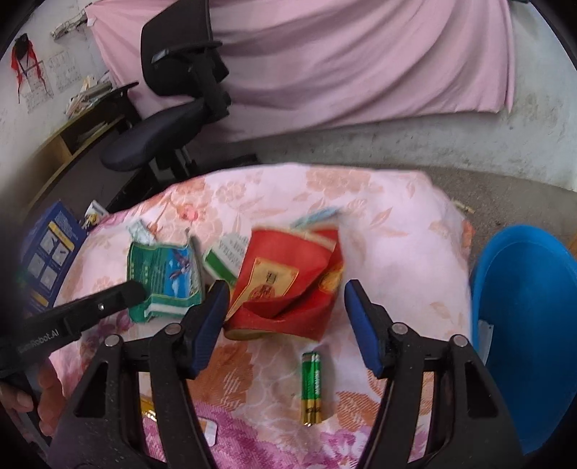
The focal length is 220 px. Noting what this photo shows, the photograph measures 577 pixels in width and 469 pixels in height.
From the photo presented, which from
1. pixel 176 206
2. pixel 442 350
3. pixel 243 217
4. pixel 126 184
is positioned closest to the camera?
pixel 442 350

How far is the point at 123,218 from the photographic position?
0.262 meters

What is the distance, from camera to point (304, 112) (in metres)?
0.811

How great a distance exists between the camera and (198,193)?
0.236 meters

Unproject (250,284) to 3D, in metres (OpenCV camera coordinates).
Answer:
(-0.019, 0.031, 0.121)

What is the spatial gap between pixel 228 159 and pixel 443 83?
43.38 inches

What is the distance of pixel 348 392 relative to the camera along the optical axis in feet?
0.279

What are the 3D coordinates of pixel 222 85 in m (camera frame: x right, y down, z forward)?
(-0.260, -0.598, 0.748)

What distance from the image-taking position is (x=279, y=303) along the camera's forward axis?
112mm

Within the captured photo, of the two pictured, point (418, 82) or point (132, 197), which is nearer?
point (418, 82)

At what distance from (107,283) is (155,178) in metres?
1.399

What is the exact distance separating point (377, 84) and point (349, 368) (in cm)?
88.1

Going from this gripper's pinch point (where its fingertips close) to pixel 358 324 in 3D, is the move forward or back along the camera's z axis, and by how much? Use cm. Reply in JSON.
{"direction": "back", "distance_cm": 4.2}

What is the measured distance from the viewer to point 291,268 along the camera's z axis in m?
0.124

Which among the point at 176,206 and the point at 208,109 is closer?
the point at 176,206

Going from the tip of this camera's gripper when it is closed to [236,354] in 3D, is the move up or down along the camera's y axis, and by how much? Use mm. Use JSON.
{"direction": "down", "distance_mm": 38}

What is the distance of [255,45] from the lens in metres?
0.616

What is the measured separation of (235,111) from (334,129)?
17.55 inches

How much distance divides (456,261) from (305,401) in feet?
0.456

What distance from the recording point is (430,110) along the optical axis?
2.156 feet

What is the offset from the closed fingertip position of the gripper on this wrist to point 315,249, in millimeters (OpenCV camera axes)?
(17, -25, 0)

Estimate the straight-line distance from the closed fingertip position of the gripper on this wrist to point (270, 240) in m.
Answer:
0.032

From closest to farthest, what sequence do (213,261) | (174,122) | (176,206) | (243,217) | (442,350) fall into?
1. (442,350)
2. (213,261)
3. (243,217)
4. (176,206)
5. (174,122)

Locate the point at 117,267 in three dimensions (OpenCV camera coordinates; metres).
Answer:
(-0.171, 0.038, 0.175)

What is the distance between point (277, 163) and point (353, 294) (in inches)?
42.63

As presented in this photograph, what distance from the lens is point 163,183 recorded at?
128.8 cm

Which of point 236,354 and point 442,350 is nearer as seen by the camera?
point 442,350
